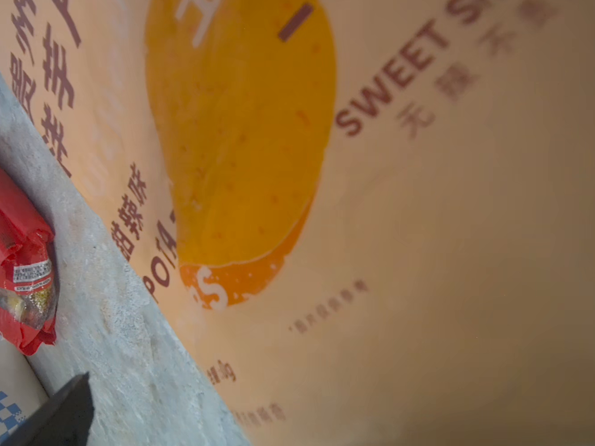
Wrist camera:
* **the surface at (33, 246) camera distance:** 20.1cm
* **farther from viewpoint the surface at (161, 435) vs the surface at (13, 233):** the surface at (161, 435)
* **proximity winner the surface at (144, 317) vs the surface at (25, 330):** the surface at (144, 317)
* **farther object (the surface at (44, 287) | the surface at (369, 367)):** the surface at (44, 287)
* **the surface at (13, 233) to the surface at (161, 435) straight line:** 18.5cm
